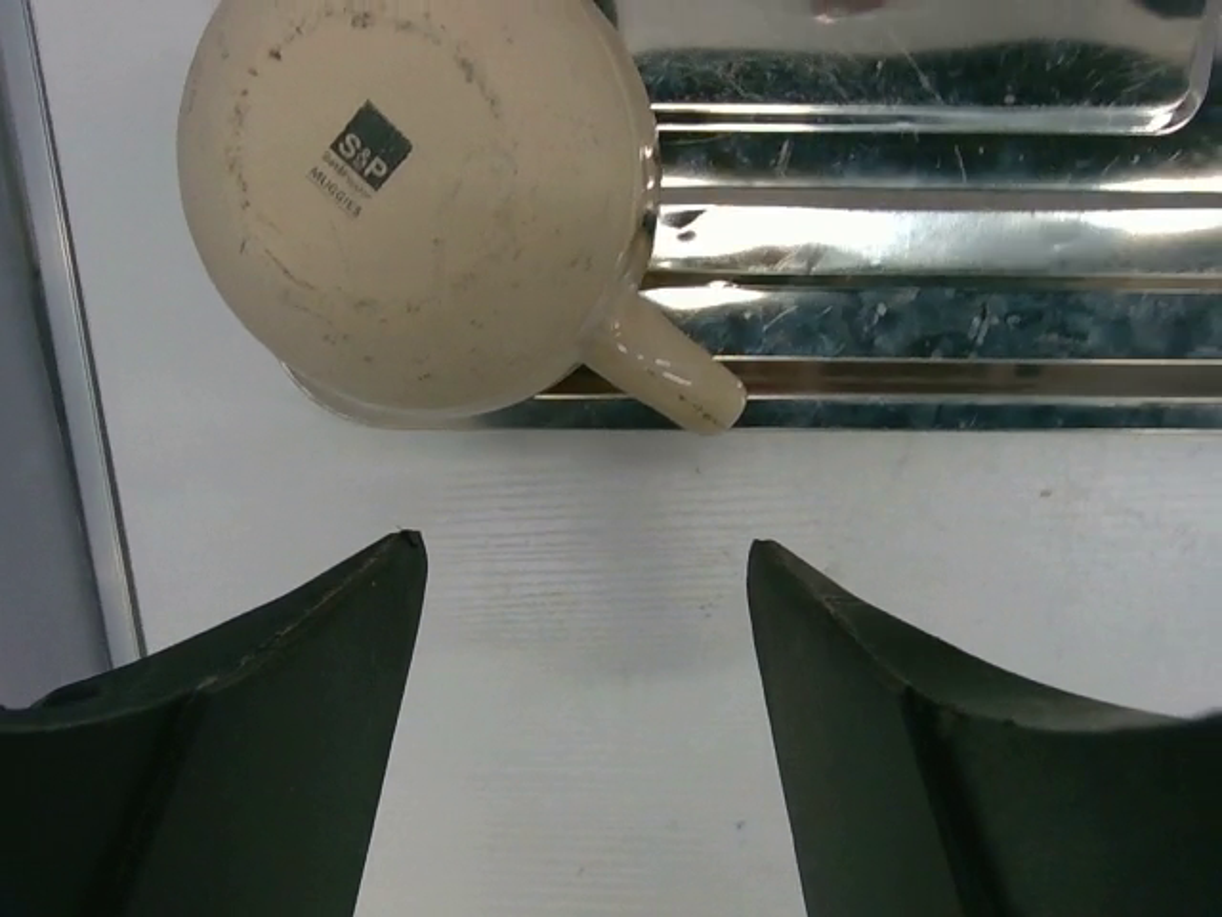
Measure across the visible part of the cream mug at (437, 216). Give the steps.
Physical size ~ 9.1 cm
Edges: (186, 216), (655, 216)
Size in pixels = 655 - 186 = 469 px
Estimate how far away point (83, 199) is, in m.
0.22
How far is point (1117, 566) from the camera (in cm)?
24.2
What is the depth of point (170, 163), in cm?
21.6
